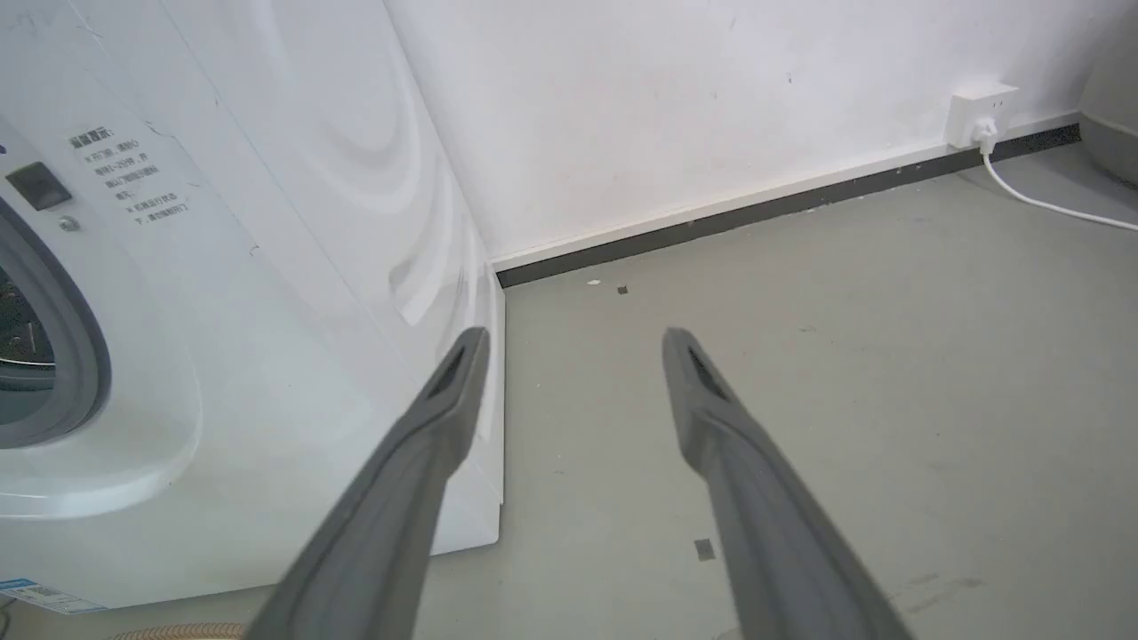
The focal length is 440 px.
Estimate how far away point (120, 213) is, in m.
0.206
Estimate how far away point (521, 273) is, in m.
0.863
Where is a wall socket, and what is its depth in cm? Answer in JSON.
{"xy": [985, 100], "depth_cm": 70.0}
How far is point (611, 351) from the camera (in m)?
0.687
